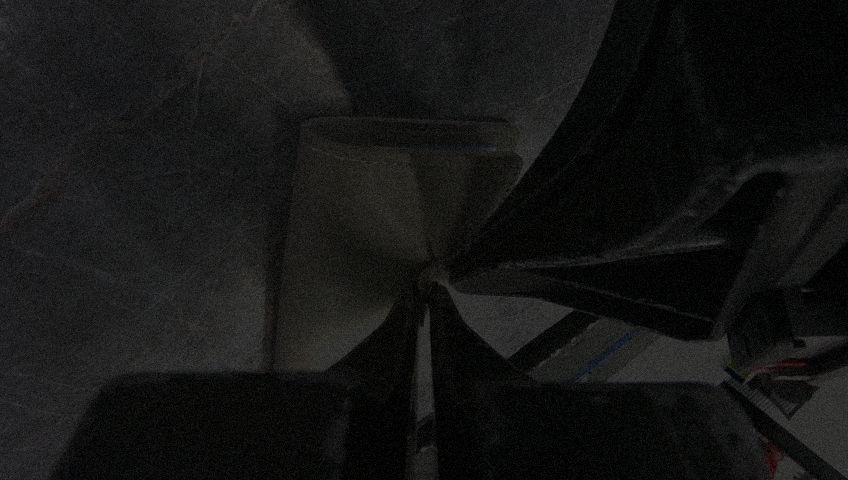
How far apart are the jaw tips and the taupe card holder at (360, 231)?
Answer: 3.7 cm, roughly.
